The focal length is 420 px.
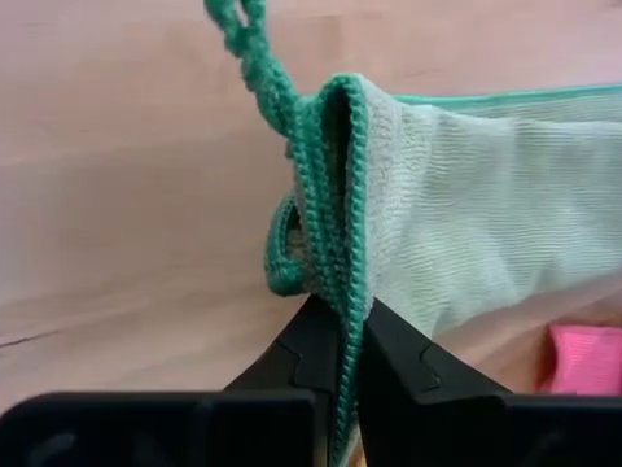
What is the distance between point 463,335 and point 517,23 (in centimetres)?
17.3

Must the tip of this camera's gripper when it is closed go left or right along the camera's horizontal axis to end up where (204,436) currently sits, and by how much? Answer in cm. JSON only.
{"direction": "left", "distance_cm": 1.9}

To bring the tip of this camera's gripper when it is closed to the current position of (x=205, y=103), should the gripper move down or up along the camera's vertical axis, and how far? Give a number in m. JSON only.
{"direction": "up", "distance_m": 0.073}

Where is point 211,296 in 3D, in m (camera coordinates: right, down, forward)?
(-0.042, 0.026, 0.176)

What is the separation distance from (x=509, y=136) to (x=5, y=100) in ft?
0.703

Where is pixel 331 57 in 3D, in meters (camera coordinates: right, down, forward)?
(0.009, -0.078, 0.188)

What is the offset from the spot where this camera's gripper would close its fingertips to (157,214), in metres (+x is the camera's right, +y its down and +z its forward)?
(-0.071, -0.028, 0.056)

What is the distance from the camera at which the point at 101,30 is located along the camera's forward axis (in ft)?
0.500

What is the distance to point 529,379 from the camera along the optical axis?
256 mm

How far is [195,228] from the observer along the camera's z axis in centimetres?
17.1

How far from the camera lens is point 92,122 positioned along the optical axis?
154 millimetres

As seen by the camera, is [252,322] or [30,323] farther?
[252,322]

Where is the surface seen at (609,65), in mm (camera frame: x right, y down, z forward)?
(186, -105, 260)

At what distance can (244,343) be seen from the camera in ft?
0.603

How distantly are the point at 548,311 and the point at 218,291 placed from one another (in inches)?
8.05

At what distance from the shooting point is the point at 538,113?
238 mm

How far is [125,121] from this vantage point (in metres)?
0.158

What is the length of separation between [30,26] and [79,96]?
0.026 m

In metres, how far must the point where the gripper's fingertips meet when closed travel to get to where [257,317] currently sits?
0.084

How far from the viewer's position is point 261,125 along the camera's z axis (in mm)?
178

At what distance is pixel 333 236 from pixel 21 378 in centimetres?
13.5

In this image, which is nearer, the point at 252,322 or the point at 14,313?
the point at 14,313

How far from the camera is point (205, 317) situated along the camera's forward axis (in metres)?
0.176

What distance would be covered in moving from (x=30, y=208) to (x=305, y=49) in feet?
0.411

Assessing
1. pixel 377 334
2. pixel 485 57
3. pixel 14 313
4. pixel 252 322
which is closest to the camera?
pixel 377 334

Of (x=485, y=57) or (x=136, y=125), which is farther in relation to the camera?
(x=485, y=57)

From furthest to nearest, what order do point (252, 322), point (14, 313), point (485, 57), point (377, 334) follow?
1. point (485, 57)
2. point (252, 322)
3. point (14, 313)
4. point (377, 334)
